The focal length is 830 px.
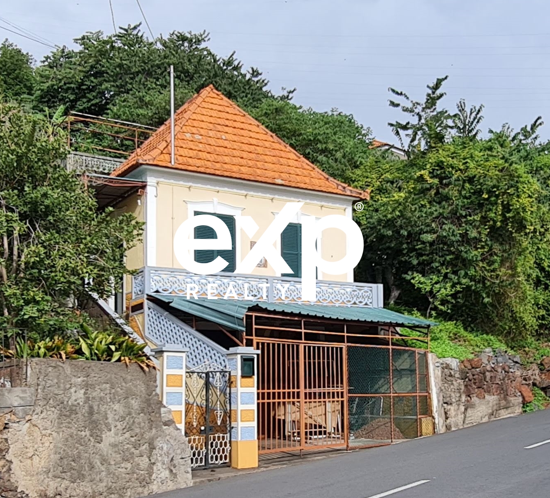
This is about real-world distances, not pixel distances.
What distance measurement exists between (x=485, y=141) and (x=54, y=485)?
22225mm

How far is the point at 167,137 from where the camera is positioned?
23003mm

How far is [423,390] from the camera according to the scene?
2088 cm

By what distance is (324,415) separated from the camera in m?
18.1

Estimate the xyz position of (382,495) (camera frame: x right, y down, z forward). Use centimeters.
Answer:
(142, 324, 1093)

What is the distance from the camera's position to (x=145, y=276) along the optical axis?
19398mm

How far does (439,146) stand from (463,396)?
9.07 meters

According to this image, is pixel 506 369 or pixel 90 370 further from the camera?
pixel 506 369

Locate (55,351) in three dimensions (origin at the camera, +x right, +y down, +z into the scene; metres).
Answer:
(-3.17, 1.48, 11.98)

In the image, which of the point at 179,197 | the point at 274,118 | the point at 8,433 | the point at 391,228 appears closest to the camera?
the point at 8,433

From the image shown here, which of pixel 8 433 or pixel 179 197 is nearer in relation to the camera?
pixel 8 433

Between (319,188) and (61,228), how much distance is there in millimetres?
11613

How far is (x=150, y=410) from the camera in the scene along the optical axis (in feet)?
41.2

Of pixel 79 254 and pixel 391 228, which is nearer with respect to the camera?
pixel 79 254

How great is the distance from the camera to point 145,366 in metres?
12.6

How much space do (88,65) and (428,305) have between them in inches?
734

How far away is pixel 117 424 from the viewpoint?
12.0 metres

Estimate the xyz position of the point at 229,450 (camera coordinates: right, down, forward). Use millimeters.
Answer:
(-819, 3609, 14835)

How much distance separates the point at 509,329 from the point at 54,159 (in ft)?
56.3

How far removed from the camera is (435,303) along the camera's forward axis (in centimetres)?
2617

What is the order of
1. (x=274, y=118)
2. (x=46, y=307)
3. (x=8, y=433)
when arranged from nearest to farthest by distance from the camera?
(x=8, y=433) < (x=46, y=307) < (x=274, y=118)

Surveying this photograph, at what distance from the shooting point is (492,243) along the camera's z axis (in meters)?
25.5

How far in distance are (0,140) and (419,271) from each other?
16.4 meters
